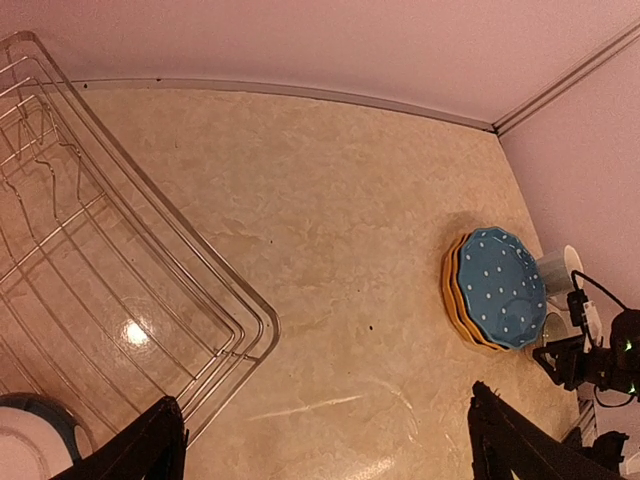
Work out how far the point at 392,404 is from the point at 82,355.
[a] 35 cm [b] 142 cm [c] 70 cm
a
Estimate the real-world distance between the point at 472,302 and the point at 223,220.
[a] 62 cm [b] 35 cm [c] 20 cm [d] 110 cm
b
Depth-wise, the point at 392,404 or the point at 472,302: which comes first?
[a] the point at 472,302 [b] the point at 392,404
b
What's the depth of the point at 82,355 in this frame?
[a] 9 cm [b] 16 cm [c] 5 cm [d] 27 cm
d
Say whether the point at 292,332 is located less than 90 cm from the camera that shot this.
[a] Yes [b] No
a
Report the depth value at the point at 428,415.
[a] 9 cm [b] 86 cm [c] 41 cm [d] 20 cm
c
For the log: distance between the point at 43,125 and the point at 428,415?
[a] 60 cm [b] 31 cm
a
depth of the point at 43,125
[a] 31 cm [b] 19 cm
a
